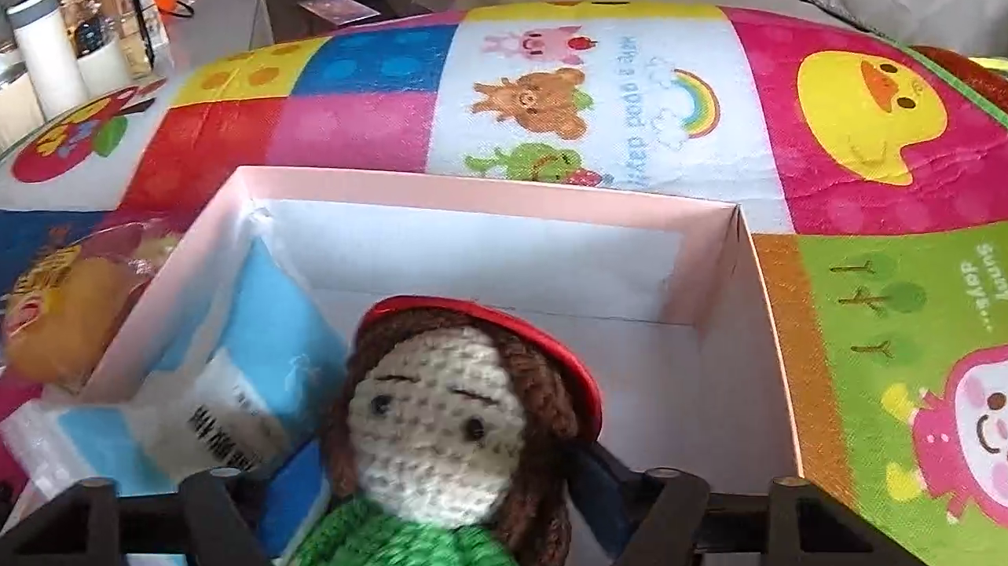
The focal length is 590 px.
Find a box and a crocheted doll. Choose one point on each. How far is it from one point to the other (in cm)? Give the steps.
Box: at (654, 287), depth ~ 22.4 cm
Crocheted doll: at (453, 414), depth ~ 12.6 cm
Gap across the image ~ 8.8 cm
Depth gap = 22.4 - 12.6 = 9.8 cm
Distance = sqrt(gap across the image**2 + depth gap**2) = sqrt(8.8**2 + 9.8**2) = 13.2 cm
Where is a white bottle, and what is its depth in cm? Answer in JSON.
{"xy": [38, 25], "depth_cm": 50.0}
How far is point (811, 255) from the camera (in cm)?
25.0
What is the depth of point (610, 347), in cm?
23.1
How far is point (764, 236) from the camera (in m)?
0.263
